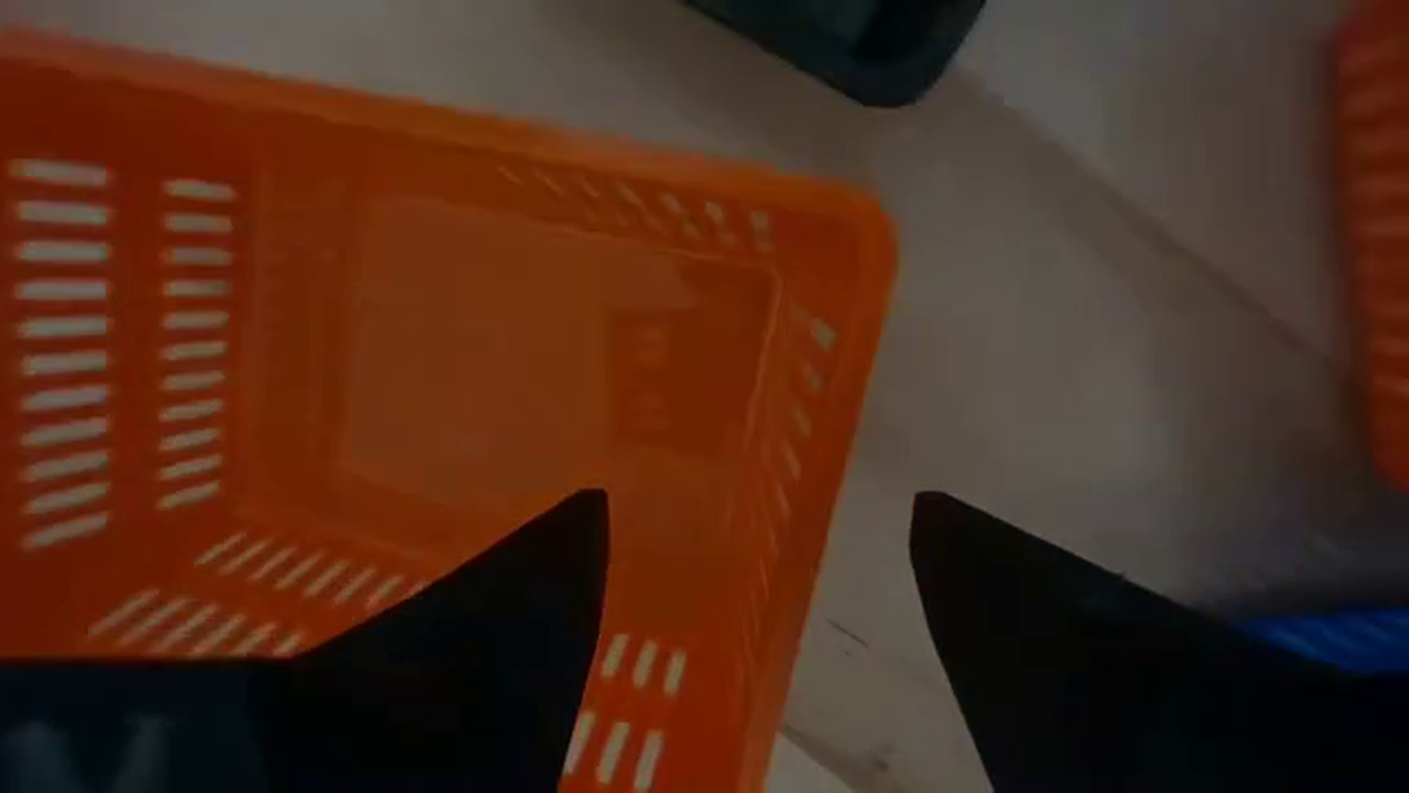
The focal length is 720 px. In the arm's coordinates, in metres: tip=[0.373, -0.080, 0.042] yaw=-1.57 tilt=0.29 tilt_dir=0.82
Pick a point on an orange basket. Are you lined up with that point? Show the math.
Orange basket: at (421, 375)
Where the gripper would land: (795, 478)
Offset right in the image ≈ -0.088 m
Offset up in the image ≈ 0.017 m
Image right, in the arm's axes = (cos(yaw), sin(yaw)) = (cos(-1.57), sin(-1.57)) = (0.001, -1.000)
Image up, in the arm's axes = (-sin(yaw), cos(yaw)) = (1.000, 0.001)
Move = offset right × image right + offset up × image up = -0.088 × (0.001, -1.000) + 0.017 × (1.000, 0.001) = (0.017, 0.088) m
Goal = tip + move = (0.373, -0.080) + (0.017, 0.088) = (0.390, 0.008) m
Distance to move = √(0.017² + 0.088²) = 0.090 m
Lined up (within 0.02 m)? 0.090 ≥ 0.02, so no
